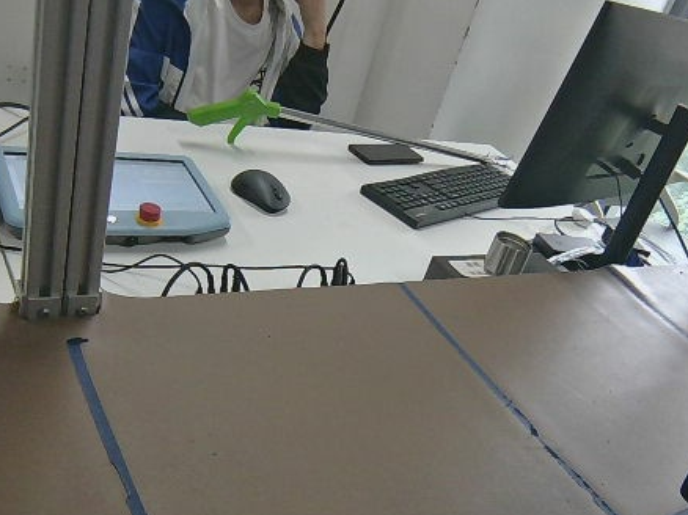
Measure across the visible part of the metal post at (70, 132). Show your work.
Actual size ≈ 6.1 cm
Opposite edges: (30, 130), (114, 135)
Apparent size = sqrt((114 - 30)^2 + (135 - 130)^2) = 84 px
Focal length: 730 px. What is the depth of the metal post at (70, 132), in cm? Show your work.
Distance from the camera = focal length * actual size / apparent size = 730 * 6.1 / 84 = 53.0 cm
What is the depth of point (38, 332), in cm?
63.8
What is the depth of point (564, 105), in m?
1.034
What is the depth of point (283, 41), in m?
1.729
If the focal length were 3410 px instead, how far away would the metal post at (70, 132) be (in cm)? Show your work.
Distance from the camera = focal length * actual size / apparent size = 3410 * 6.1 / 84 = 247.6 cm
